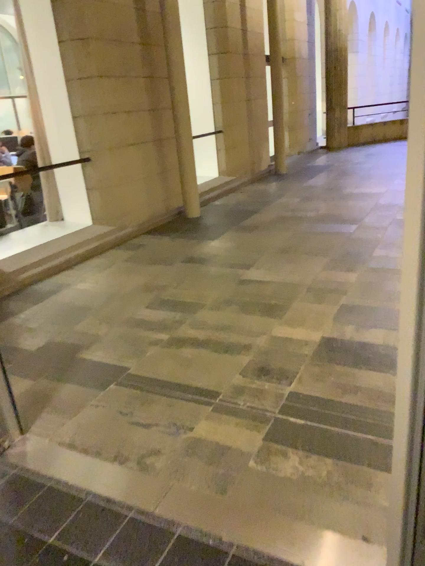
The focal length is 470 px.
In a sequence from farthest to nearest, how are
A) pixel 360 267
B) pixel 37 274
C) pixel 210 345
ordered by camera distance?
pixel 37 274 → pixel 360 267 → pixel 210 345

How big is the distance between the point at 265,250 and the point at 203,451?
280cm

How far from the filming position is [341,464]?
1844 mm

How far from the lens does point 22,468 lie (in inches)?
78.0

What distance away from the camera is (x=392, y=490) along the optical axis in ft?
3.77

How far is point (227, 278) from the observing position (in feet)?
12.9

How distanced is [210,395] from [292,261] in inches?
82.0

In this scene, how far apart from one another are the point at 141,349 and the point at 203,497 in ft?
4.13

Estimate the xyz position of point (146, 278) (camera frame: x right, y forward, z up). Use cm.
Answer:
(-57, 410, -2)

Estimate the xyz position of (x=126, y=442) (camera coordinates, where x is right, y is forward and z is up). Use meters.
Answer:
(-0.37, 2.08, -0.73)

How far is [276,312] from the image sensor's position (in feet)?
10.6

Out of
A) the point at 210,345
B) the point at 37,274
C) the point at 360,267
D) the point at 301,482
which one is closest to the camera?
the point at 301,482

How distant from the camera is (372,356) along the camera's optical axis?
258 cm

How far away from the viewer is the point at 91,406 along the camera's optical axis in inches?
92.8

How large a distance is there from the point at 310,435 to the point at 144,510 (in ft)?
2.45

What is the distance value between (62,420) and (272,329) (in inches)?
53.3

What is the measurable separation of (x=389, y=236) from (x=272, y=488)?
130 inches

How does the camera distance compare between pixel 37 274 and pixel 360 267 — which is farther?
pixel 37 274

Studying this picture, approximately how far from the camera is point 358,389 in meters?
2.30

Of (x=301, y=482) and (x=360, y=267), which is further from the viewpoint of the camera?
(x=360, y=267)

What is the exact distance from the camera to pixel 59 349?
2992 millimetres

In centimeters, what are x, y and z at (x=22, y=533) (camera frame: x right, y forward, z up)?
(-67, 168, -91)

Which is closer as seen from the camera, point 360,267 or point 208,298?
point 208,298
